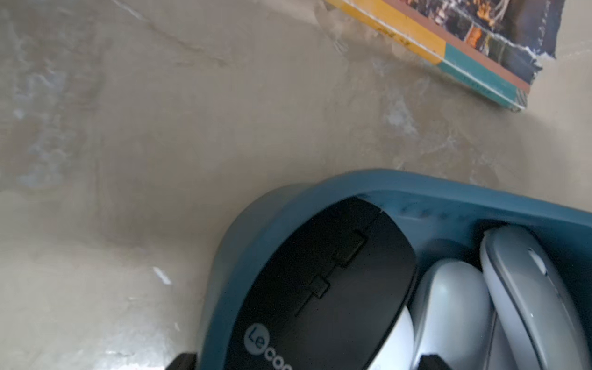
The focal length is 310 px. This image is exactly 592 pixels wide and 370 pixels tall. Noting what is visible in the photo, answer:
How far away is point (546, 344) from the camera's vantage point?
0.15 meters

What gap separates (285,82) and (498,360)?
175mm

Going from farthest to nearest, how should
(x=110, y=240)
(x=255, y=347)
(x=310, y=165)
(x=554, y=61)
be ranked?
(x=554, y=61) > (x=310, y=165) > (x=110, y=240) > (x=255, y=347)

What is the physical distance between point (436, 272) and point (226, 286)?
121 millimetres

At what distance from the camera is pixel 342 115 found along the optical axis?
15.3 cm

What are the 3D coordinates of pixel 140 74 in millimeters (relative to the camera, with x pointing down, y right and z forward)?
(-38, -58, 121)

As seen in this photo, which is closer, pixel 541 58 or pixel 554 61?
pixel 541 58

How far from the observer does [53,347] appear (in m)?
0.12

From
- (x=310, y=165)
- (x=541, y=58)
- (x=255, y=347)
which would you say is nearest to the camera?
(x=255, y=347)

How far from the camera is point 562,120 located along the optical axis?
216 mm

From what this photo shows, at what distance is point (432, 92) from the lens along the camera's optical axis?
17.0 cm

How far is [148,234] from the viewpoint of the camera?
12.8 centimetres

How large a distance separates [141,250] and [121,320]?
1.09 inches

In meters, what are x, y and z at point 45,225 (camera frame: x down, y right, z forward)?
(0.014, -0.089, 0.116)

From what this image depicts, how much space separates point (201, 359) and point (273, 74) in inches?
4.14

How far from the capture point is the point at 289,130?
0.14 m

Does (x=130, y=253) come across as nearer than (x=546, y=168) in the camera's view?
Yes

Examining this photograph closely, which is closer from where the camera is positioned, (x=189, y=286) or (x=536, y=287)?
(x=189, y=286)

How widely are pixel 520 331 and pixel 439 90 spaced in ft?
0.41

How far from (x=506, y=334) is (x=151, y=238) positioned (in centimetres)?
18.4

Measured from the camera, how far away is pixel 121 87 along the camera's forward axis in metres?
0.12

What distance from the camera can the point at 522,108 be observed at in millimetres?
180

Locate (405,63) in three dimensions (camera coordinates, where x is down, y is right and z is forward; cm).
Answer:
(-5.9, 5.7, 16.1)
